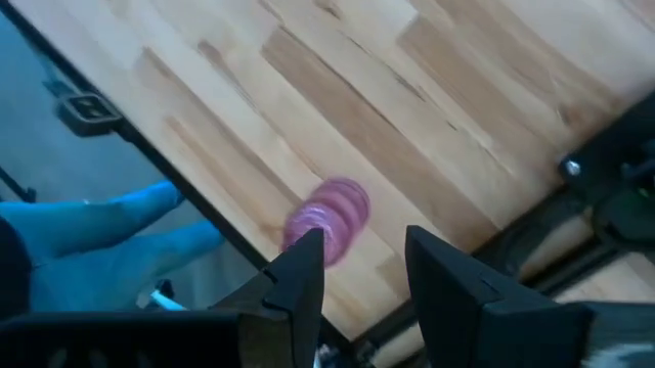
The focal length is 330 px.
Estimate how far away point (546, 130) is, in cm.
29.6
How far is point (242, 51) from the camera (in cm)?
35.7
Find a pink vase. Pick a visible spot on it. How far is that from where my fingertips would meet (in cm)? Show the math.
Where the fingertips would meet: pixel (366, 241), depth ≈ 10.9 cm
Pink vase: pixel (330, 221), depth ≈ 28.1 cm
Forward = object depth − fingertip depth = 28.1 − 10.9 = 17.2 cm
Right of the fingertips ≈ -1.4 cm
Down from the fingertips ≈ 1.2 cm
Distance = √(forward² + right² + down²) = √(17.2² + (-1.4)² + 1.2²) = 17.3 cm
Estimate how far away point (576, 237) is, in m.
0.31
